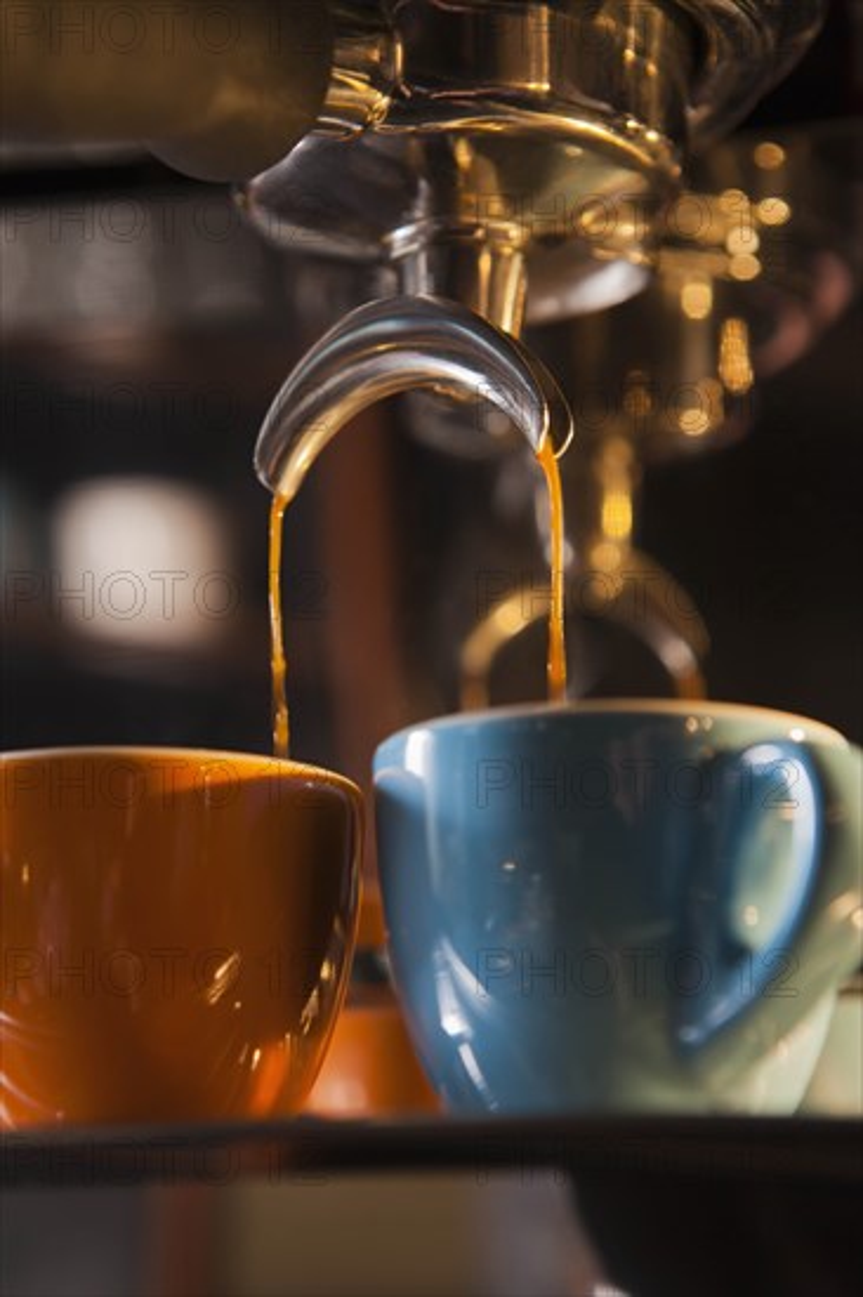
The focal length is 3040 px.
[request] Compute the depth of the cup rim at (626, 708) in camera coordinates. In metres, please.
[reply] 0.44 m.
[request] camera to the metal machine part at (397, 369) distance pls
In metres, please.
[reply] 0.46 m.
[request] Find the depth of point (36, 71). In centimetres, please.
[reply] 41 cm.
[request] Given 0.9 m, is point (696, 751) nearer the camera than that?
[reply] Yes.
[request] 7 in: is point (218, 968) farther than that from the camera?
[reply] Yes.
